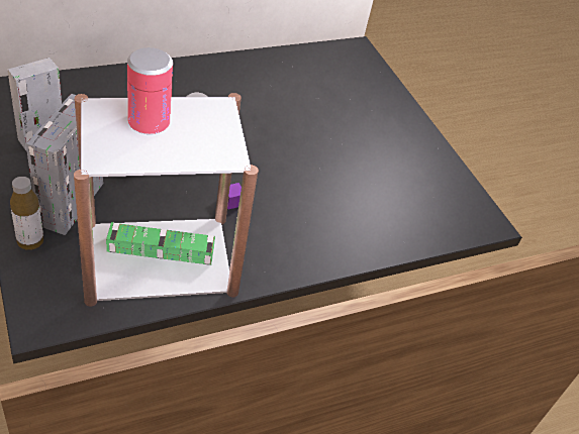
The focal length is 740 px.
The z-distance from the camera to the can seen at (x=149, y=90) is 1.08 m.
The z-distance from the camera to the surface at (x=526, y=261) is 1.08 m.
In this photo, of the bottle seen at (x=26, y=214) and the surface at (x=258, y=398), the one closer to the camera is the surface at (x=258, y=398).
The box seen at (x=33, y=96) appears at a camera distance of 1.44 m.
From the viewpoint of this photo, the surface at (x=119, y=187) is 1.49 m away.
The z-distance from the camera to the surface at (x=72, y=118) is 1.30 m.
